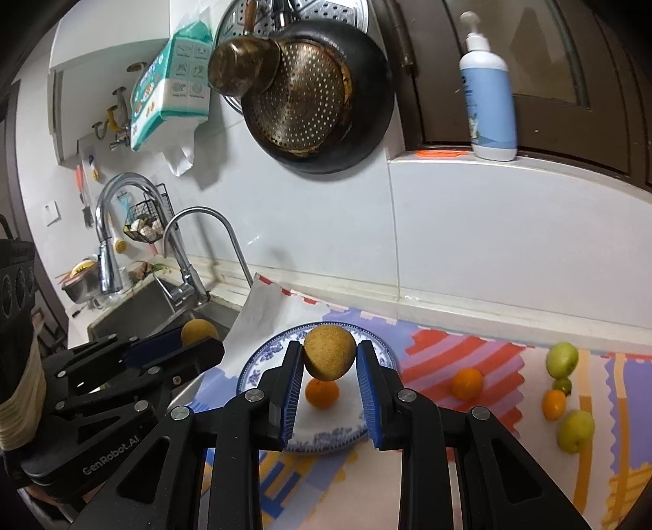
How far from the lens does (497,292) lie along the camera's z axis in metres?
0.285

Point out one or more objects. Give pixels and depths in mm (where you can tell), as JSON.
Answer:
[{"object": "small orange fruit", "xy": [553, 404]}, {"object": "pump bottle", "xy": [487, 90]}, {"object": "patterned mat", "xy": [481, 351], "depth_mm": 296}, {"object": "strainer", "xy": [318, 98], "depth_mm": 226}]

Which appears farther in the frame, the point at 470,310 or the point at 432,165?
the point at 470,310

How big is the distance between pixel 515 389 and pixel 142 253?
128.5cm

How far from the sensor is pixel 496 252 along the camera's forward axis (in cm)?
26.0

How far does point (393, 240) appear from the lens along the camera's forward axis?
0.335m

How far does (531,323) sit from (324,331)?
12.63 inches

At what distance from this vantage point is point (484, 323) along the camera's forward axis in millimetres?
302

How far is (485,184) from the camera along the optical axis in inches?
8.93

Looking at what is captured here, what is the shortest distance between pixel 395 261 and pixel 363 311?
10.5 cm

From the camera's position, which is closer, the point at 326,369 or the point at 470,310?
the point at 326,369

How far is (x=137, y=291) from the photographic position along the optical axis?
0.762 m

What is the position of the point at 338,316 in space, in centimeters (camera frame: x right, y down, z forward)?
(1.4, 6.0, 41.6)

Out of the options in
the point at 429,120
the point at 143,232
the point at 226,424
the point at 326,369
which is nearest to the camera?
the point at 226,424

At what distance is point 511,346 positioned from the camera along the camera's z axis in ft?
0.916

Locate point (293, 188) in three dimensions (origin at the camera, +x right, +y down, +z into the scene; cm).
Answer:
(-5.6, -14.5, 37.2)

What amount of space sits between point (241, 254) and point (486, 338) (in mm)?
396

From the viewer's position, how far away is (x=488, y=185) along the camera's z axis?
225 millimetres
